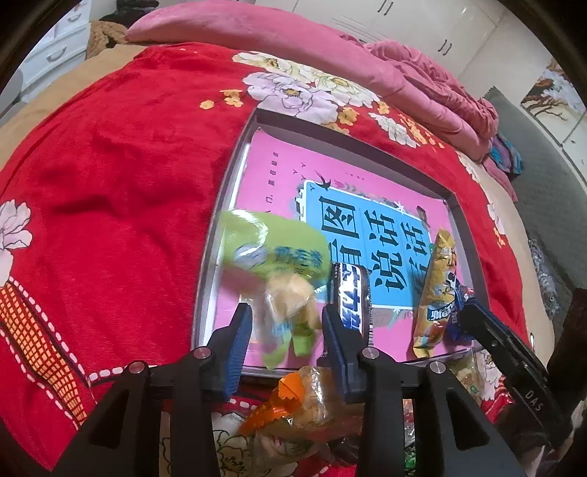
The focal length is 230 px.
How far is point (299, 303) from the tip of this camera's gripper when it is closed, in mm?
16

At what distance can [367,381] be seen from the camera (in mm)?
65

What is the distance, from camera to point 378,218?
8.60 inches

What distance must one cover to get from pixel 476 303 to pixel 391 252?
0.097 m

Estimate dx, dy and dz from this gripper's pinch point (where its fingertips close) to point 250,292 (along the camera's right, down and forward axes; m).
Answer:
(-0.024, -0.009, 0.011)

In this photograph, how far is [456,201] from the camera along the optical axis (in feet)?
0.865

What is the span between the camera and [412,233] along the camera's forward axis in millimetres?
230

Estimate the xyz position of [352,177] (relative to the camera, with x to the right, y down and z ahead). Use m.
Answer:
(0.070, -0.082, 0.235)

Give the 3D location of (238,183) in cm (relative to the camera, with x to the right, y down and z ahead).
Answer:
(-4.1, -5.5, 17.6)

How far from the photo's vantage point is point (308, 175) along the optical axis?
21.2cm

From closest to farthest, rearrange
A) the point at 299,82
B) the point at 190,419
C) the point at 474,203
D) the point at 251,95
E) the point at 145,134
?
the point at 190,419, the point at 145,134, the point at 251,95, the point at 299,82, the point at 474,203

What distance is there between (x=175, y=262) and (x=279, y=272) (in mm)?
68

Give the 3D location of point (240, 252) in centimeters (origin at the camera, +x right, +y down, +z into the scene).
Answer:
(-2.8, 0.1, 13.1)

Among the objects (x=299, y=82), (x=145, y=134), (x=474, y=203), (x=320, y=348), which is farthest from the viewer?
(x=474, y=203)

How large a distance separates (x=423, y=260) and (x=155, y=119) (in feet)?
1.074

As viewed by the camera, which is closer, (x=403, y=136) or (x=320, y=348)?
(x=320, y=348)

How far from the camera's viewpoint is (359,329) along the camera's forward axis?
0.444 ft

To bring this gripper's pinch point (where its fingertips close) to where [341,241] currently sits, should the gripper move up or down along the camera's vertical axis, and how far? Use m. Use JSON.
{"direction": "up", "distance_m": 0.043}

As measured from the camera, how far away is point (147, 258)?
130 mm

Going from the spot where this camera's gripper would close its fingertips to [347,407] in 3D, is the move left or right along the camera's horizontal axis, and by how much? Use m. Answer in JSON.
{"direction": "right", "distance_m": 0.025}

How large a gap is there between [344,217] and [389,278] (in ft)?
0.227

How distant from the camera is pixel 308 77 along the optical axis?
343mm

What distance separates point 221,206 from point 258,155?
84 millimetres

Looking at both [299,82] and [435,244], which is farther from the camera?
[299,82]

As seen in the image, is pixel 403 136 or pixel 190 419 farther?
pixel 403 136

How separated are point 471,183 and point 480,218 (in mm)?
123

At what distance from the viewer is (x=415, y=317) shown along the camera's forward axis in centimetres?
17.9
